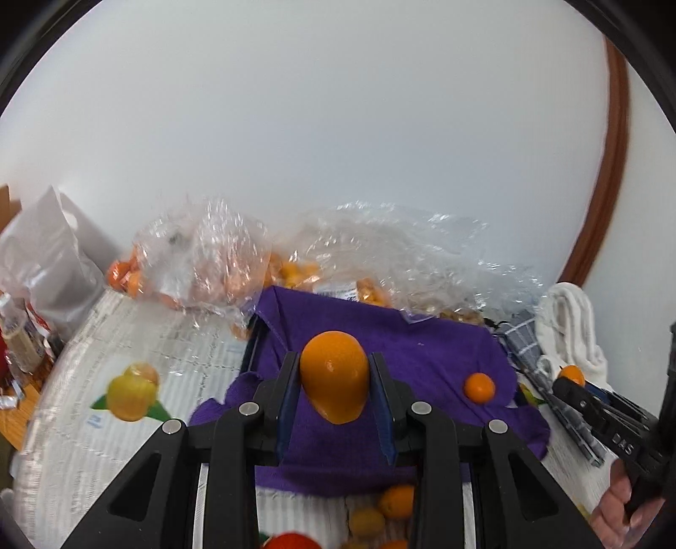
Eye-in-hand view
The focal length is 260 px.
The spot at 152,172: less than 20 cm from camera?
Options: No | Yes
No
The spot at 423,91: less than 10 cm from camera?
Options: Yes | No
No
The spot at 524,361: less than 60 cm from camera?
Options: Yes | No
Yes
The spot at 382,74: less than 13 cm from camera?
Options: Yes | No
No
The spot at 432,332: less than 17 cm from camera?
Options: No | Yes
No
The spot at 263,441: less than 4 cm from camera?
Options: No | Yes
No
